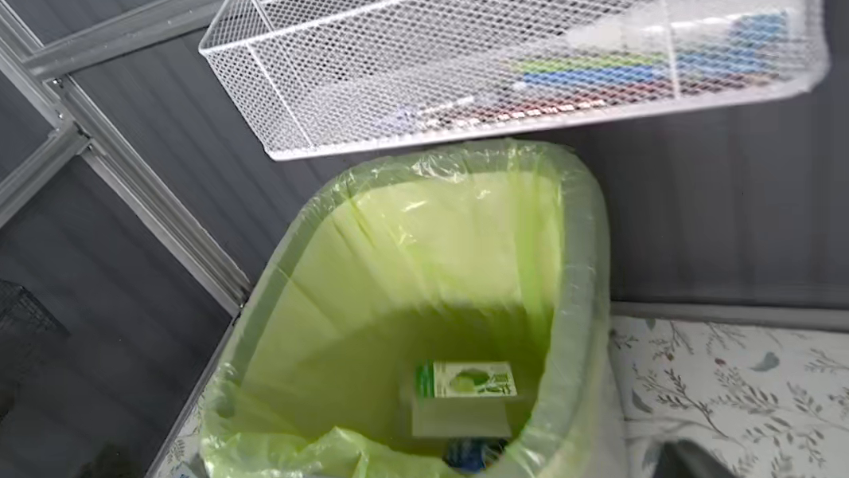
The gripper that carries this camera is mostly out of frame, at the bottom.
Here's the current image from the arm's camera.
How far should the end effector advance along its axis to be level with the green-and-white label, in inches? A rough figure will do.
~12in.

left or right for the green-and-white label
Right.

